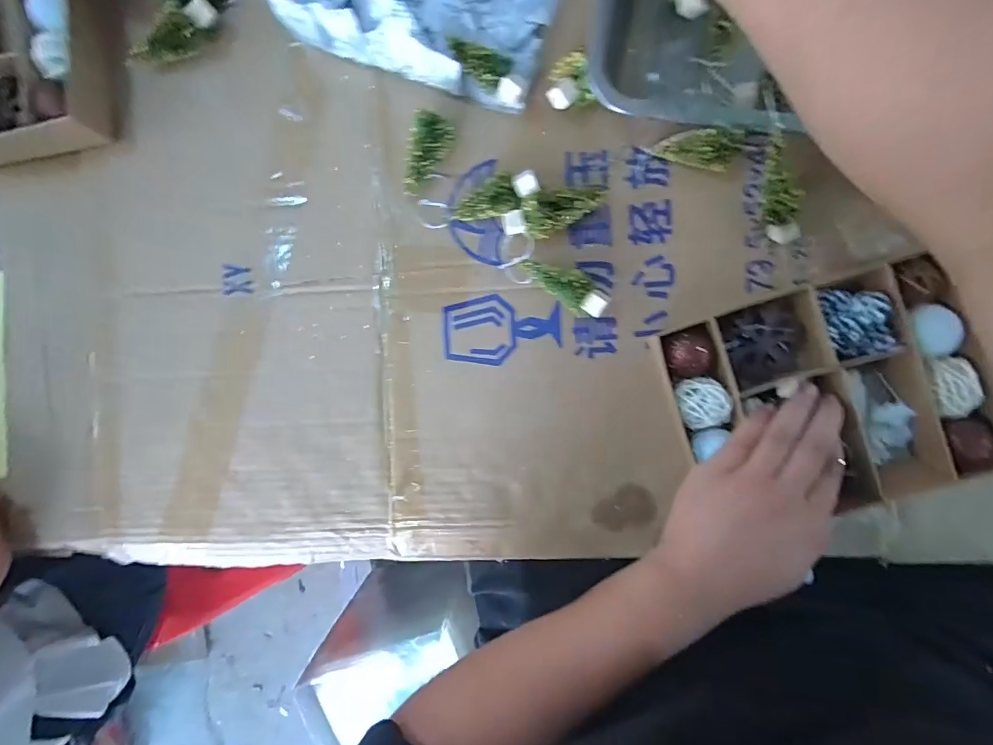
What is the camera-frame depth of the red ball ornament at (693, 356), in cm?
36.6
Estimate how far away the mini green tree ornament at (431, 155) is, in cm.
37.9
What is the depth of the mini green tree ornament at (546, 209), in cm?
37.2
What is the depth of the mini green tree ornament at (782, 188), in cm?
34.3
